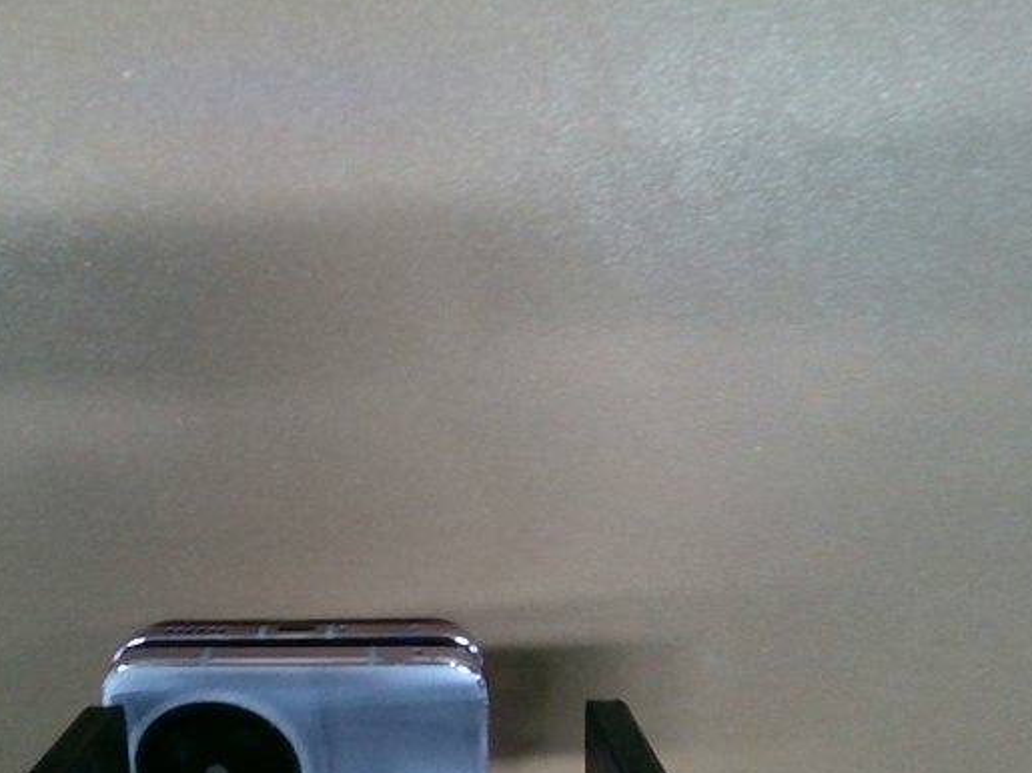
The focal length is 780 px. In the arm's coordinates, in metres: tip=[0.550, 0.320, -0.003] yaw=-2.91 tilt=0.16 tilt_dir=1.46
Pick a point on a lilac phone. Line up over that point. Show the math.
Lilac phone: pixel (365, 721)
Where the gripper would land: (358, 715)
Offset right in the picture ≈ 0.003 m
Offset up in the picture ≈ 0.010 m
Picture right, in the arm's axes = (cos(yaw), sin(yaw)) = (cos(-2.91), sin(-2.91)) = (-0.973, -0.230)
Picture up, in the arm's axes = (-sin(yaw), cos(yaw)) = (0.230, -0.973)
Move = offset right × picture right + offset up × picture up = 0.003 × (-0.973, -0.230) + 0.010 × (0.230, -0.973) = (-0.001, -0.010) m
Goal = tip + move = (0.550, 0.320) + (-0.001, -0.010) = (0.549, 0.310) m
Distance to move = √((-0.001)² + (-0.010)²) = 0.010 m
Already lined up (within 0.02 m)? 0.010 < 0.02, so yes
